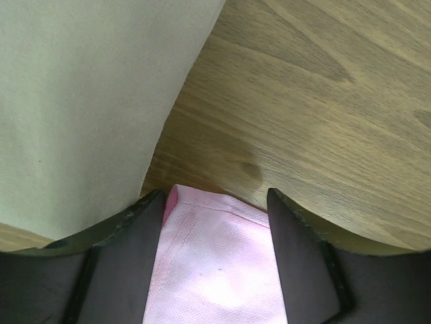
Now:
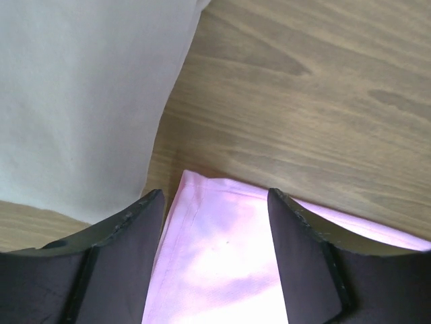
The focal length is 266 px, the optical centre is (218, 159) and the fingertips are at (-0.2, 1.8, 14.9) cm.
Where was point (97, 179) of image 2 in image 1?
[72, 191]
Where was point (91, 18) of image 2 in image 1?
out of view
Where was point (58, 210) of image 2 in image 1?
[17, 226]
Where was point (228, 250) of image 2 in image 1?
[220, 278]
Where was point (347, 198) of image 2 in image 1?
[366, 230]
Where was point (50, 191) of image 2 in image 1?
[6, 201]
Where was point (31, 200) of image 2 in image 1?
out of view
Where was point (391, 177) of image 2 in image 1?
[418, 211]
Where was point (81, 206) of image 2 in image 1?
[49, 222]
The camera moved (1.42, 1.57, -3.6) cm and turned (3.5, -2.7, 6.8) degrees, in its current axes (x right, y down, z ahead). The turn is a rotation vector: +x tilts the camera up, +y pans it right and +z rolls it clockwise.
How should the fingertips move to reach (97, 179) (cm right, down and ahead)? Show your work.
In image 1: (72, 191)
Lens distortion: small
Without the rotation = (72, 191) rotated by (-3.5, 2.7, -6.8) degrees = (92, 223)
Parallax in y = 223 - 179 = 44 px
Pixels from centre = 223 - 159 = 64 px
Depth = (focal length * move down - pixels from centre * move ahead) / parallax = (266 * 1.57 - 64 * (-3.6)) / 44 = (417.62 - (-230.4)) / 44 = 648.02 / 44 = 14.7 cm
Right of the camera = (x - centre x) * depth / focal length = (97 - 218) * 14.7 / 266 = -6.7 cm
Down from the camera = (y - centre y) * depth / focal length = (179 - 159) * 14.7 / 266 = 1.1 cm
From the fingertips = (right, down, depth) - fingertips = (-6.7, 1.1, 14.7) - (-0.2, 1.8, 14.9) = (-6.5, -0.7, -0.2) cm
Would closing now pinch that exact spot? no
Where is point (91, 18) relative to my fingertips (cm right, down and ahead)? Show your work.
In image 1: out of view, so can't triangulate
Depth: about 13.9 cm
Right of the camera = (x - centre x) * depth / focal length = (91 - 218) * 13.9 / 266 = -6.6 cm
Down from the camera = (y - centre y) * depth / focal length = (18 - 159) * 13.9 / 266 = -7.4 cm
From the fingertips = (right, down, depth) - fingertips = (-6.6, -7.4, 13.9) - (-0.2, 1.8, 14.9) = (-6.4, -9.2, -1.0) cm
Would closing now pinch that exact spot? no
